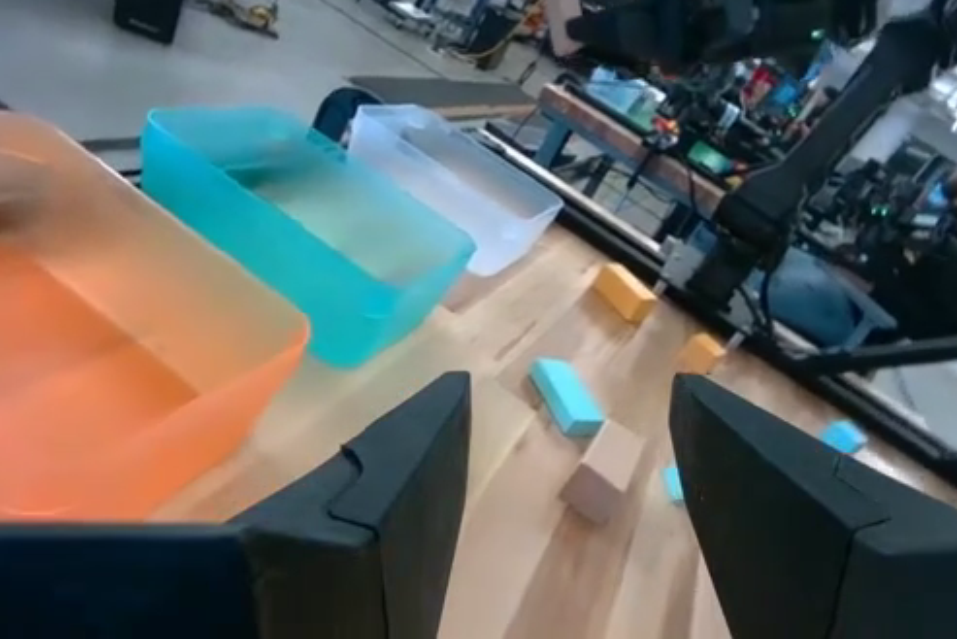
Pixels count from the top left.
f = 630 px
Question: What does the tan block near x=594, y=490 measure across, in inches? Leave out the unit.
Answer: 1.2

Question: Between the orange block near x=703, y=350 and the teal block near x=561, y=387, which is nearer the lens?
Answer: teal block

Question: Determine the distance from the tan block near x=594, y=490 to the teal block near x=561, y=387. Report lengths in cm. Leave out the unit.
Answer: 9.7

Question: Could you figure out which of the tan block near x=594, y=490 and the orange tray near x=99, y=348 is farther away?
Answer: tan block

